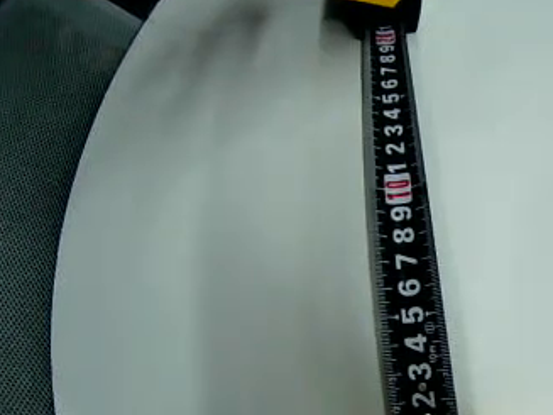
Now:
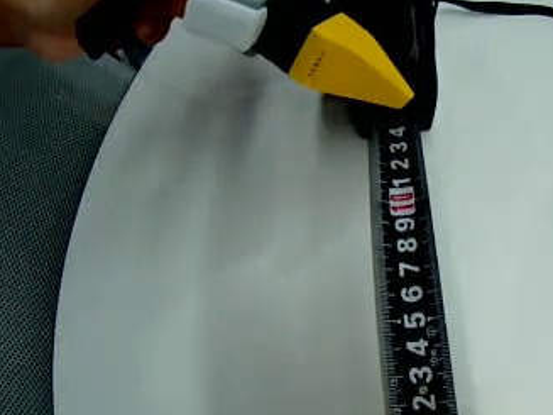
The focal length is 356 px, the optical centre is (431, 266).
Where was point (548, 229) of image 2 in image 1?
[518, 102]
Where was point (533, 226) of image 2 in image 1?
[505, 99]
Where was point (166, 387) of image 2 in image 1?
[165, 257]
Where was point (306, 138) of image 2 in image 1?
[308, 45]
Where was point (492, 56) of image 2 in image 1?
out of view
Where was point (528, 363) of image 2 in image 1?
[503, 203]
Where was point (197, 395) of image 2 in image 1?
[194, 257]
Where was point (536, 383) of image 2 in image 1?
[512, 221]
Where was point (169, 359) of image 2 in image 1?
[171, 231]
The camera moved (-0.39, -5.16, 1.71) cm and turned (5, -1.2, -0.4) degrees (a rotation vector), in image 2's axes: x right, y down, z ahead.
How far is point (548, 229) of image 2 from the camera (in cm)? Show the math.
Same point in image 1: (518, 102)
Lens distortion: too large to triangulate
Depth by eye ≈ 15.1 cm
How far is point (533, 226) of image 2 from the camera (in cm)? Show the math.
Same point in image 1: (505, 99)
Lens distortion: too large to triangulate
Depth by eye ≈ 15.2 cm
